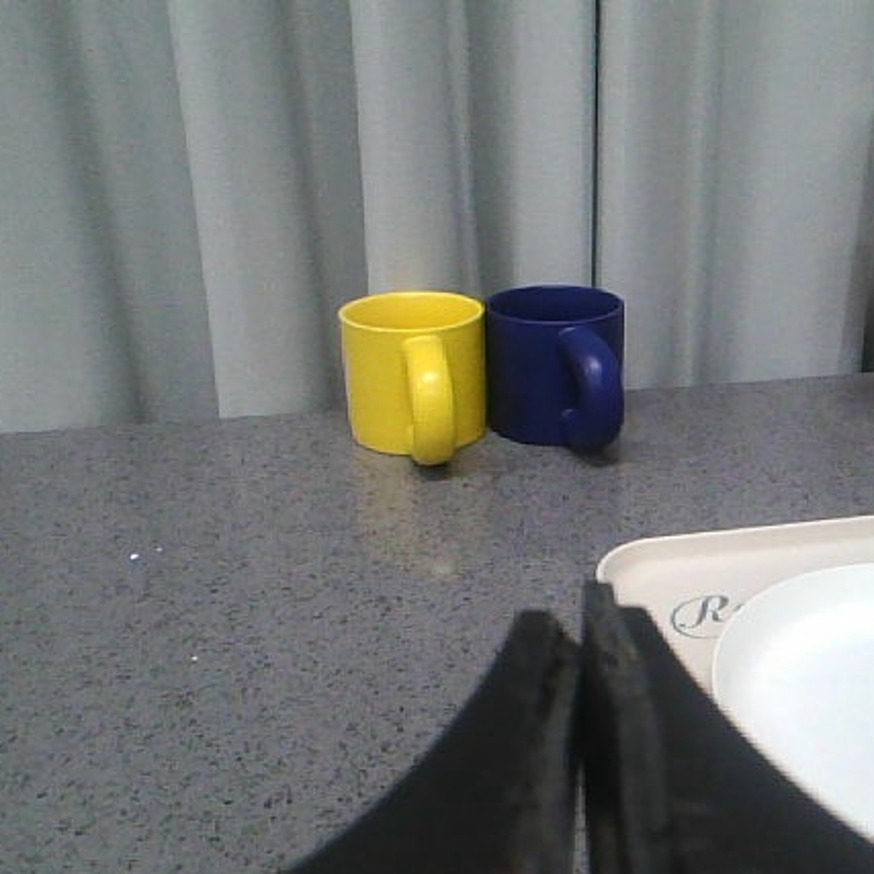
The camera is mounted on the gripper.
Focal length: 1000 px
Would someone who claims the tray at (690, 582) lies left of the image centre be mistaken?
yes
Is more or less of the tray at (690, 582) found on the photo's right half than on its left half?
more
